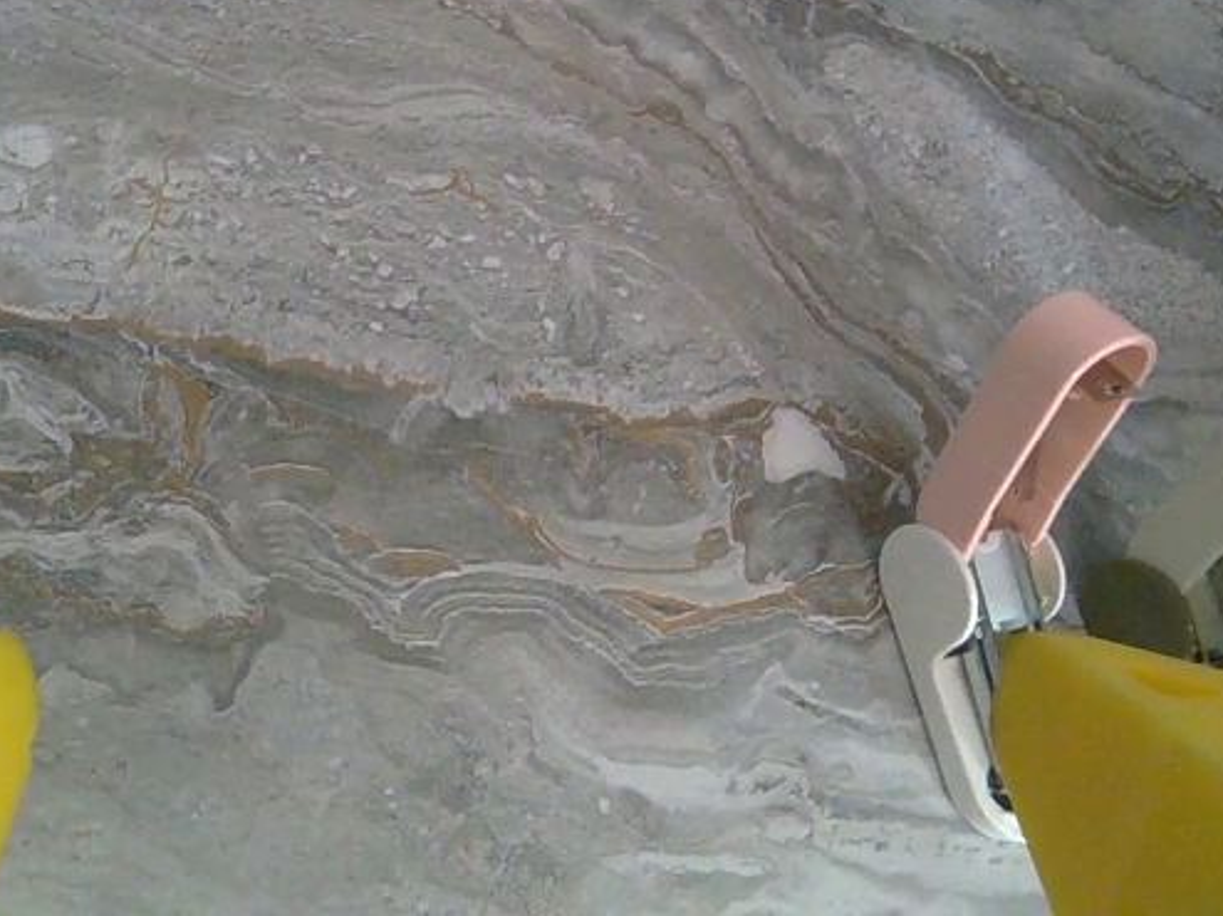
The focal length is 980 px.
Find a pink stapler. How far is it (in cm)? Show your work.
Pixel: (969, 575)
Opposite edges: (904, 527), (1066, 572)
Size in pixels = √((1066 − 904)² + (572 − 527)²) = 168 px
Physical size ≈ 3.4 cm
Depth = focal length × physical size ÷ size in pixels = 980 × 3.4 ÷ 168 = 19.8 cm
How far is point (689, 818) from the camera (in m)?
0.185
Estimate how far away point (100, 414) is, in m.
0.181
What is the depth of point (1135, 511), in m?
0.248
